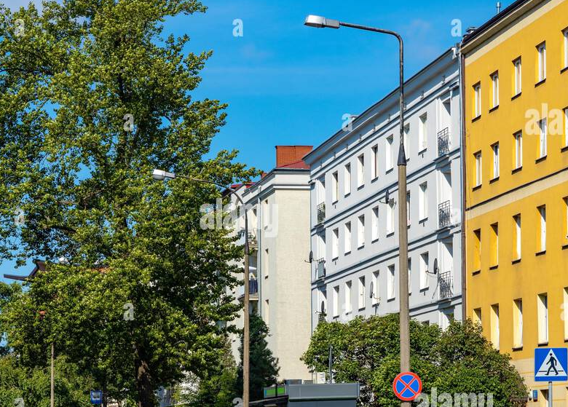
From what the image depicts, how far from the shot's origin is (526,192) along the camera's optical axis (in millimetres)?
44823

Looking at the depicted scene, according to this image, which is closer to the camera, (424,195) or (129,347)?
(129,347)

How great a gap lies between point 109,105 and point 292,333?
3122 cm

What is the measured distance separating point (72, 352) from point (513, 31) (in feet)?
69.7

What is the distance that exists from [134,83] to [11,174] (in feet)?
19.2

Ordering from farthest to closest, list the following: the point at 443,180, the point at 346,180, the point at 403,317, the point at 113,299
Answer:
the point at 346,180
the point at 443,180
the point at 113,299
the point at 403,317

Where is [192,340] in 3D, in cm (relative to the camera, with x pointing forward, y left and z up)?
(4369, 345, -516)

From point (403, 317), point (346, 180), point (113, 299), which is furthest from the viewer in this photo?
point (346, 180)

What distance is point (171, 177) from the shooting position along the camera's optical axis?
125ft

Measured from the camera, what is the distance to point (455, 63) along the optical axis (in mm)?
50805

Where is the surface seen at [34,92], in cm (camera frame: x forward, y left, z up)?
(4478, 961, 427)

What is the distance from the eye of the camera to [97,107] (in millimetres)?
43949

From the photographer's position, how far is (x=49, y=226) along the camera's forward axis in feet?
143

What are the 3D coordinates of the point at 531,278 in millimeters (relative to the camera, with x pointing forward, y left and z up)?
(44063, -9278, -2824)

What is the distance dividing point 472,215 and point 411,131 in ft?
25.3

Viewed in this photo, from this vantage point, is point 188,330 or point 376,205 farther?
point 376,205

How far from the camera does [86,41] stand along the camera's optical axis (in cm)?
4679

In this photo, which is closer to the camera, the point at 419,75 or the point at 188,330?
the point at 188,330

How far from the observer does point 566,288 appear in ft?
137

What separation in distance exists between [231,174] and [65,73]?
7422mm

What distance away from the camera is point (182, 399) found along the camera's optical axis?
2581 inches

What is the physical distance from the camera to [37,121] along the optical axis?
45.1m

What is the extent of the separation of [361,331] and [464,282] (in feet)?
19.6
